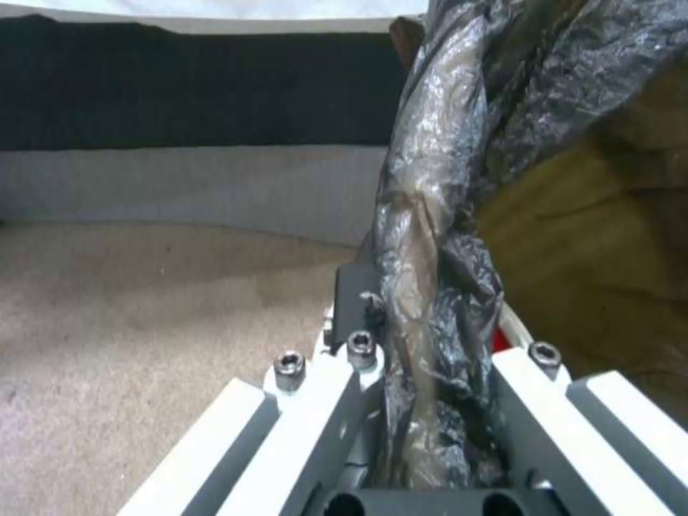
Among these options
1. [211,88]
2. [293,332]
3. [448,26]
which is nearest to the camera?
[448,26]

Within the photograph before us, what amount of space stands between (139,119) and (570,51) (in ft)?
1.55

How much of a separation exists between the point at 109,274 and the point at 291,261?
0.29 m

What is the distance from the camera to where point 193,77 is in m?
0.41

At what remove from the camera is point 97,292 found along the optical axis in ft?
1.74

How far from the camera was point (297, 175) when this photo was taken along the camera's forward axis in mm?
540

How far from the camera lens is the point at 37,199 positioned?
0.56 m

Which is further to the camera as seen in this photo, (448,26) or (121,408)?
(121,408)

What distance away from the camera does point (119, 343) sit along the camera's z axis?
19.02 inches

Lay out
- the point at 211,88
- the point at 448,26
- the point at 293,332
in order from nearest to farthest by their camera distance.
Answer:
the point at 448,26 < the point at 211,88 < the point at 293,332

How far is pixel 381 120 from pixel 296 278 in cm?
23.2

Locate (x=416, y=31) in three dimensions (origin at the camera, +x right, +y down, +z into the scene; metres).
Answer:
(0.031, -0.073, 0.145)

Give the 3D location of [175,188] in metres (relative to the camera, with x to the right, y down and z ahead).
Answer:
(-0.269, -0.090, 0.551)

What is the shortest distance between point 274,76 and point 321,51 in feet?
0.20

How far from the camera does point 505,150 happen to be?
14.9 centimetres

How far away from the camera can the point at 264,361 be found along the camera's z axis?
48.3cm

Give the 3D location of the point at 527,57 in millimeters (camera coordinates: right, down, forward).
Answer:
(74, -62, 138)

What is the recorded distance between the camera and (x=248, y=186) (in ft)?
1.81

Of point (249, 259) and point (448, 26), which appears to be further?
point (249, 259)

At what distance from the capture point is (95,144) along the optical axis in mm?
452

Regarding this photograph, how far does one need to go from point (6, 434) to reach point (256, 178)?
0.39 m

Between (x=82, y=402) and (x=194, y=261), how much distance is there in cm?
21.5

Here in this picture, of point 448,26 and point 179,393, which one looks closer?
point 448,26
